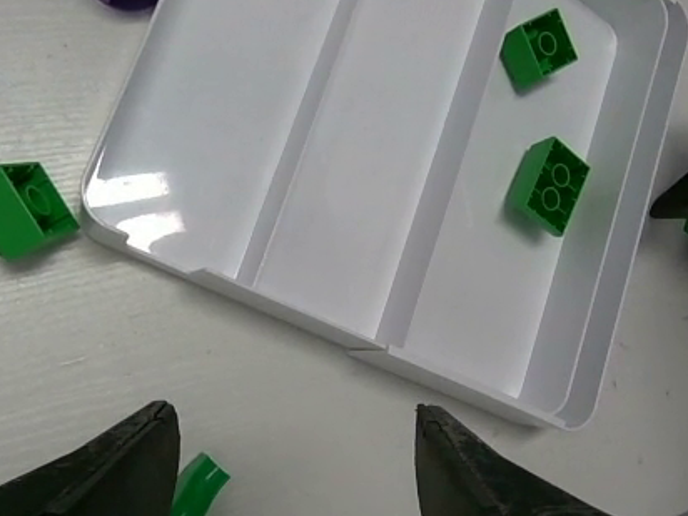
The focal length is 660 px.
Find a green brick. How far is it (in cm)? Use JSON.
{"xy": [536, 47], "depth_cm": 36.7}
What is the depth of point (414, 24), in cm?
35.7
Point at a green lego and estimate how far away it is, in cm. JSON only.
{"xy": [17, 204], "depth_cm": 24.6}
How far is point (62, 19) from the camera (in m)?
0.284
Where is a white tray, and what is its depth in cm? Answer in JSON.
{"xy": [318, 137], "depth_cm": 33.3}
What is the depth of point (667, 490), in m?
0.442
